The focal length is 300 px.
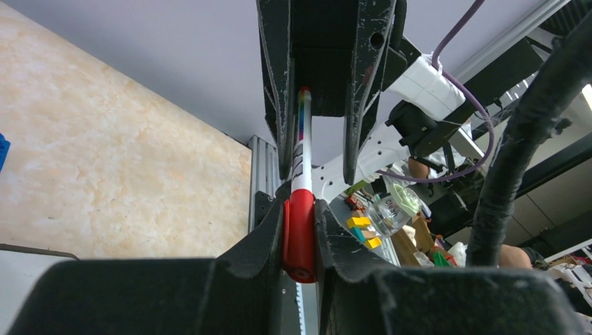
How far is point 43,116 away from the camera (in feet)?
1.508

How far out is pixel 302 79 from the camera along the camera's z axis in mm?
203

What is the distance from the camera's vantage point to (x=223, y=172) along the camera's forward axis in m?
0.675

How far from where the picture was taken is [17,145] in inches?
16.07

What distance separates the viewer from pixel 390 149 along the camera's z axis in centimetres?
52.8

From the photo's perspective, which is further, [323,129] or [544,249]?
[544,249]

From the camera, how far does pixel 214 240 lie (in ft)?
1.777

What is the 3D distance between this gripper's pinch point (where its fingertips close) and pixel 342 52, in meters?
0.105

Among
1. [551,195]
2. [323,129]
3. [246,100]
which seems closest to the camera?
[246,100]

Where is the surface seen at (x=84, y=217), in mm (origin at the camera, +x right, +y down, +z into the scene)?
(-297, 69, 411)

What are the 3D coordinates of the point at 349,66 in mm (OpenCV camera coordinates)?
(31, -65, 195)

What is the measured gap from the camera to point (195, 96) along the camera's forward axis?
76.9 centimetres

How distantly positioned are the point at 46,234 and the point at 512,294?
18.91 inches

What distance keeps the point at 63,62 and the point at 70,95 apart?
0.085m

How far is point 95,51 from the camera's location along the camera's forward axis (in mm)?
667

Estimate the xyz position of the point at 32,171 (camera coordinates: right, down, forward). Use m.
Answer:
(-0.361, 0.005, 0.401)

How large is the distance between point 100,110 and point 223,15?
31.9 centimetres

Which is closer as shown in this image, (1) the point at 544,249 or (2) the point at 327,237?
(2) the point at 327,237

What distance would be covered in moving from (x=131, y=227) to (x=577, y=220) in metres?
5.096

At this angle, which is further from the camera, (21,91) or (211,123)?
(211,123)

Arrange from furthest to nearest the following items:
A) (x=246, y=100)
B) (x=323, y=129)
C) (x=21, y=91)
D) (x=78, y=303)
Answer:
1. (x=323, y=129)
2. (x=246, y=100)
3. (x=21, y=91)
4. (x=78, y=303)

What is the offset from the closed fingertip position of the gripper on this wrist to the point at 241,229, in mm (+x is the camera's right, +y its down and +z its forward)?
(-118, 105, 456)

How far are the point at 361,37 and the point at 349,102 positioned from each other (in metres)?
0.036

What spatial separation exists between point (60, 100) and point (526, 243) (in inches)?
205.99

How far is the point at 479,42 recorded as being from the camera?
29.00 inches

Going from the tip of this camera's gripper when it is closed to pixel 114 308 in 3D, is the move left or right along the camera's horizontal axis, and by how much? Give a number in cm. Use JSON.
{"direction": "left", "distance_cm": 1.9}

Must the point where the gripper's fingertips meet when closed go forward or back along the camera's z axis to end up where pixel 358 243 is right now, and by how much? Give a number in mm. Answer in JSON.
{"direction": "back", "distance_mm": 60}
